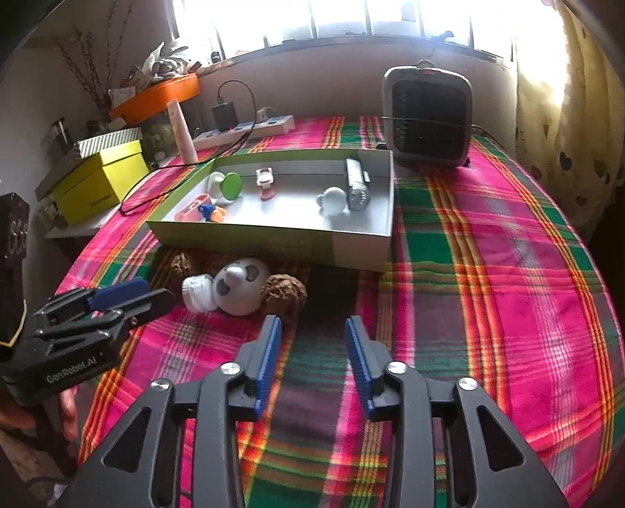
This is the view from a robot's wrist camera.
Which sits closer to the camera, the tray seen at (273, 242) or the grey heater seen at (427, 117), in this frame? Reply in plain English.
Looking at the tray seen at (273, 242) and the grey heater seen at (427, 117), what sits nearer the lens is the tray.
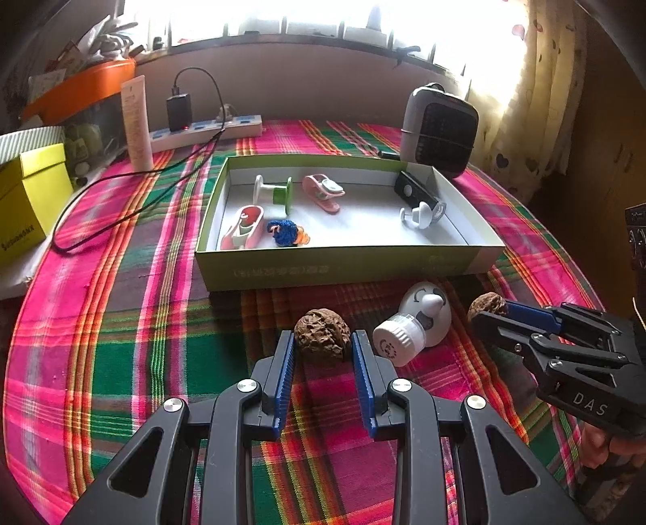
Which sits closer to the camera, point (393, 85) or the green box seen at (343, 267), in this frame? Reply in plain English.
Looking at point (393, 85) and the green box seen at (343, 267), what sits nearer the lens is the green box seen at (343, 267).
